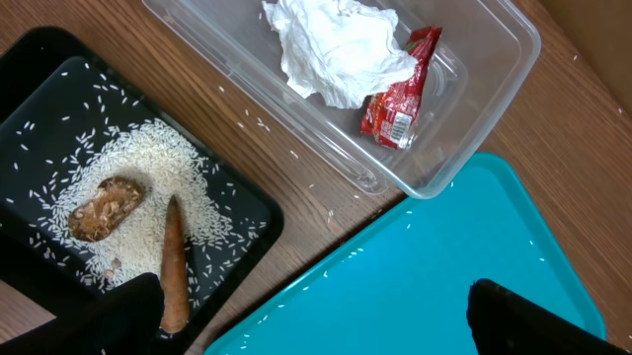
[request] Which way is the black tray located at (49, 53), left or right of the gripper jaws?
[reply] left
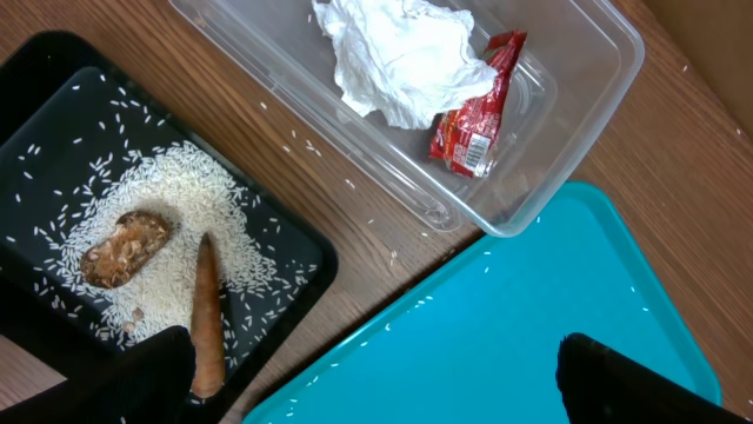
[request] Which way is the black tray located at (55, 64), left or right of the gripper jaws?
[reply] left
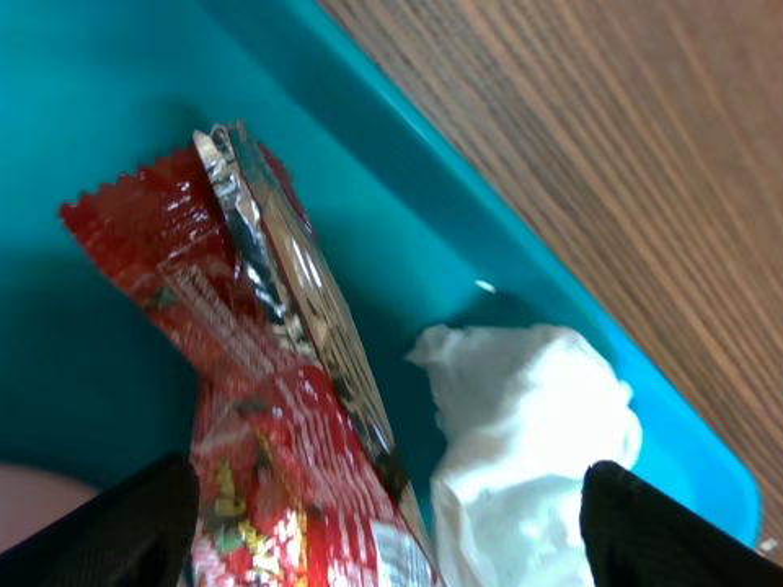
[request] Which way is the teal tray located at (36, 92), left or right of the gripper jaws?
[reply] left
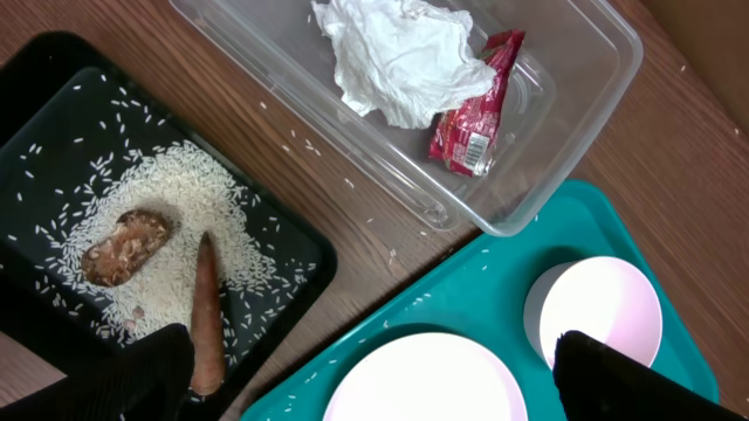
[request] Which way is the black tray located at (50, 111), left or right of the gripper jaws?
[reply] left
